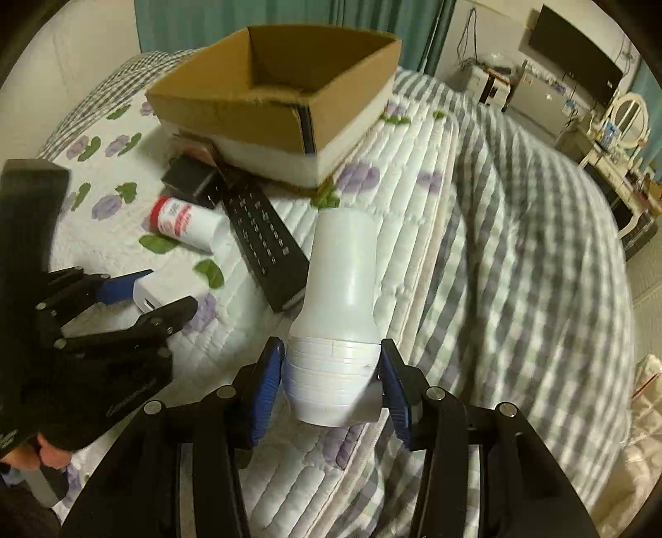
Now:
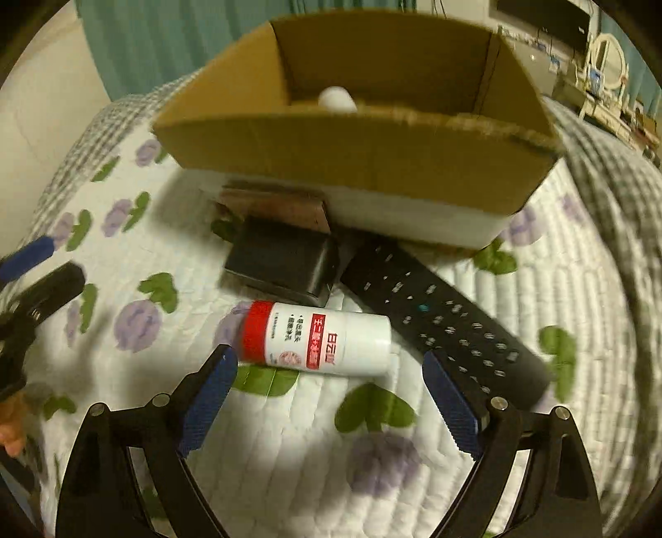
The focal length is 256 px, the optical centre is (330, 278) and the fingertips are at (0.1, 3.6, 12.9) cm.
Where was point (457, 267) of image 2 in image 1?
[297, 201]
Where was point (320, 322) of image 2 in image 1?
[187, 208]
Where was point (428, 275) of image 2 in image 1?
[261, 196]
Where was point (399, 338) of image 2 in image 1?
[234, 234]
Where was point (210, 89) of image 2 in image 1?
[188, 73]
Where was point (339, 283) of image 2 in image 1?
[221, 200]
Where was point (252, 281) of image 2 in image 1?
[172, 189]
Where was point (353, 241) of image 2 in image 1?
[234, 175]
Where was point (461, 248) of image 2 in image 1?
[297, 187]
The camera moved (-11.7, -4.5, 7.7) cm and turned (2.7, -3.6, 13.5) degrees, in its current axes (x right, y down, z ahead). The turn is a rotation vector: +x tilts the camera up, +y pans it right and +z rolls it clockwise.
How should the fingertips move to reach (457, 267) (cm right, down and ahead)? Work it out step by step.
Same point in image 1: (297, 201)
Lens distortion: too large to triangulate
Estimated depth ≈ 15.6 cm
Right of the camera ≈ 8.4 cm
Down from the camera ≈ -0.7 cm
From the fingertips = (right, down, depth) - fingertips = (8.4, -0.7, 15.6) - (0.1, 3.6, 12.9) = (8.3, -4.3, 2.7) cm
If I closed now, would that point be between the fingertips? no
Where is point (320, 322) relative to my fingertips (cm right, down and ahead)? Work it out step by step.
Same point in image 1: (187, 208)
Lens distortion: too large to triangulate
Estimated depth ≈ 12.4 cm
Right of the camera = (x - centre x) * depth / focal length = (320 - 330) * 12.4 / 256 = -0.5 cm
Down from the camera = (y - centre y) * depth / focal length = (322 - 278) * 12.4 / 256 = 2.1 cm
From the fingertips = (right, down, depth) - fingertips = (-0.5, 2.1, 12.4) - (0.1, 3.6, 12.9) = (-0.6, -1.5, -0.5) cm
If I closed now, would that point be between the fingertips? maybe
